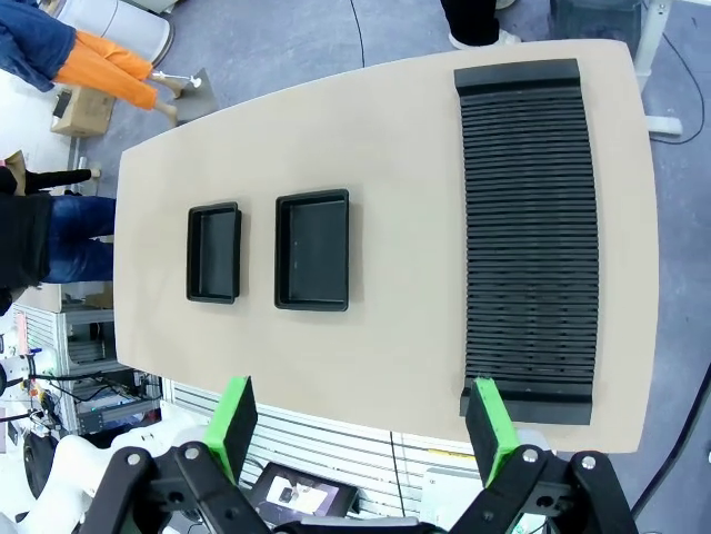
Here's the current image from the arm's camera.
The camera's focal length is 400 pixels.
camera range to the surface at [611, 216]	449 millimetres
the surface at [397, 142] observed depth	590 millimetres
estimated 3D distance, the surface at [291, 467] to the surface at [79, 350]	2027 millimetres
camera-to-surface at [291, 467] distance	855 millimetres
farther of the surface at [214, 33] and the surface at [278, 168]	The surface at [214, 33]
